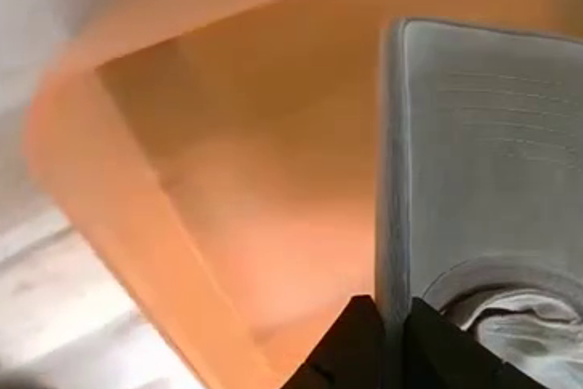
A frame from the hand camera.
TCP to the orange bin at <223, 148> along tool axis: 9cm
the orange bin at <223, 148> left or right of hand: Left
